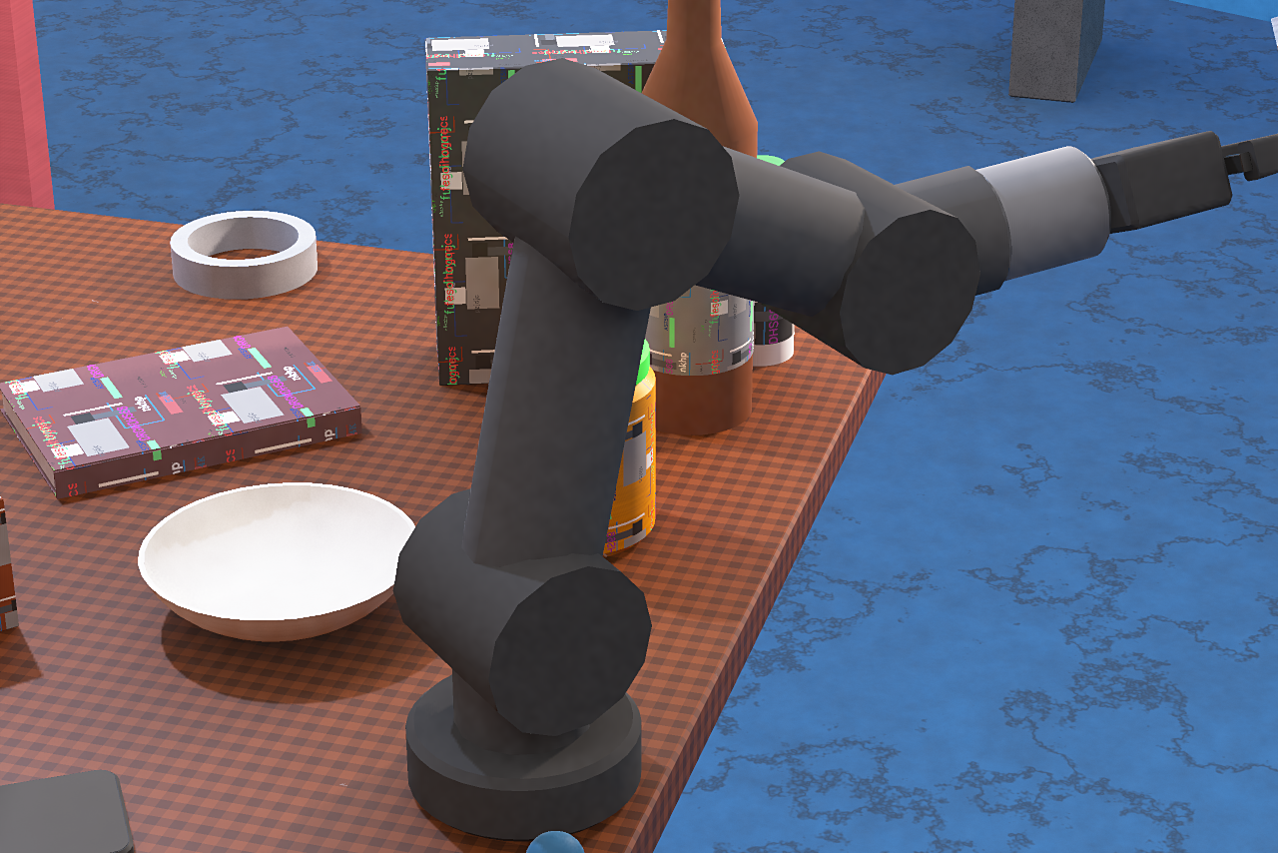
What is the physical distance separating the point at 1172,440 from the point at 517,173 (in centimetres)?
254.9

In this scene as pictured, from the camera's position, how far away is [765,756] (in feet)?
9.49

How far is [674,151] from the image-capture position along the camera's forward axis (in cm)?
112.3

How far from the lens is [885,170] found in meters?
4.46

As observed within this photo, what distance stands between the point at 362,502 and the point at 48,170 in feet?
5.11

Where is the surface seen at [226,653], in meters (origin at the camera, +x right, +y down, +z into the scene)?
(-0.215, 0.118, 1.381)

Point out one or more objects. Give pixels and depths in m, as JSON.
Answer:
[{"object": "book", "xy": [177, 411], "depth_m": 1.593}]

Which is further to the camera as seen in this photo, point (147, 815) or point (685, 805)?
point (685, 805)

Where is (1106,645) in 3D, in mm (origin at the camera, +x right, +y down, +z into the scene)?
(547, 256, 3099)

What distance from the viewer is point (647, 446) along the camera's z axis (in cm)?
145.7

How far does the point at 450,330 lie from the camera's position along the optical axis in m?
1.65

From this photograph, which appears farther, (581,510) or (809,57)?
(809,57)

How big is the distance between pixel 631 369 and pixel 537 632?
125mm

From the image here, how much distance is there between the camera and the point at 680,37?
1.52 meters

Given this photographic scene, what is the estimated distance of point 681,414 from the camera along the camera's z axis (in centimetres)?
159.9

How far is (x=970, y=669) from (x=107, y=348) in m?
1.56

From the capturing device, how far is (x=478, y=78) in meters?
1.58

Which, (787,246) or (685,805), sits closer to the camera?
(787,246)
